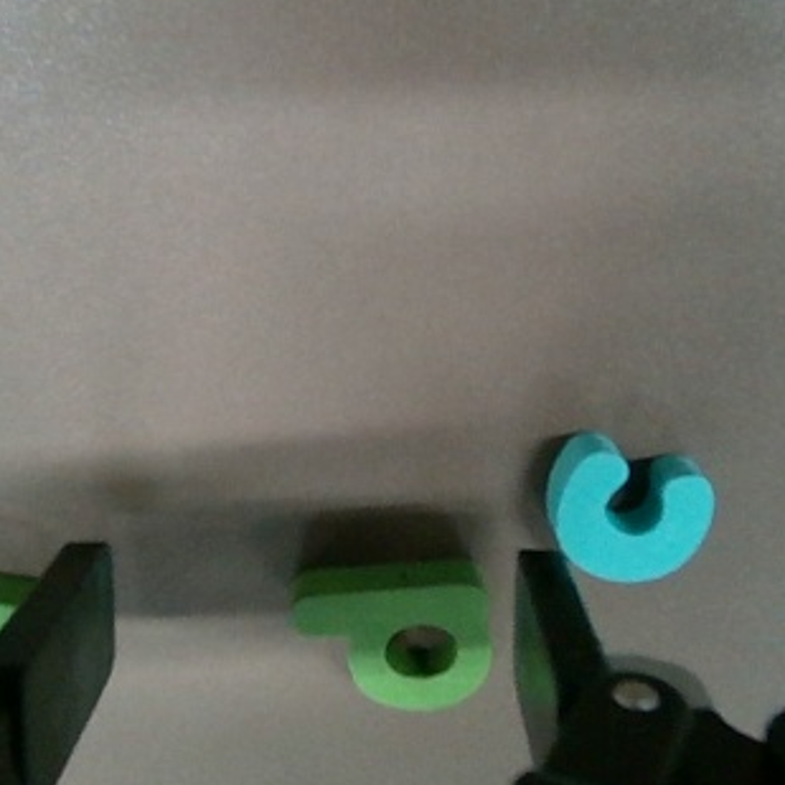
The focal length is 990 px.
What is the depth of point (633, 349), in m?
0.156
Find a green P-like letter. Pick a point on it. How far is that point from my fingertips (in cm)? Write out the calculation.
Where the fingertips would meet: pixel (312, 619), depth ≈ 16.4 cm
Green P-like letter: pixel (412, 618), depth ≈ 15.9 cm
Forward = object depth - fingertip depth = 15.9 - 16.4 = -0.5 cm
Right of the fingertips ≈ 1.7 cm
Down from the fingertips ≈ -0.2 cm
Straight-line distance = √(forward² + right² + down²) = √((-0.5)² + 1.7² + (-0.2)²) = 1.8 cm
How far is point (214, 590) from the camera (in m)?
0.166
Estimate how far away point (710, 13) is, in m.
0.142
